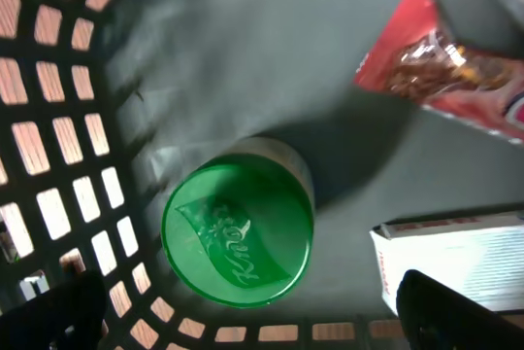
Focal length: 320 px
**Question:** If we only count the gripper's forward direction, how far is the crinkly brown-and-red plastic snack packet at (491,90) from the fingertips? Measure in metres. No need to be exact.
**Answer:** approximately 0.08 metres

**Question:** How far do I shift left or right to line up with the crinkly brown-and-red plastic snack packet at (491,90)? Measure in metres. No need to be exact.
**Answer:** right: 0.12 metres

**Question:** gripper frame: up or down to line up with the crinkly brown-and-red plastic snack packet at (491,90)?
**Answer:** up

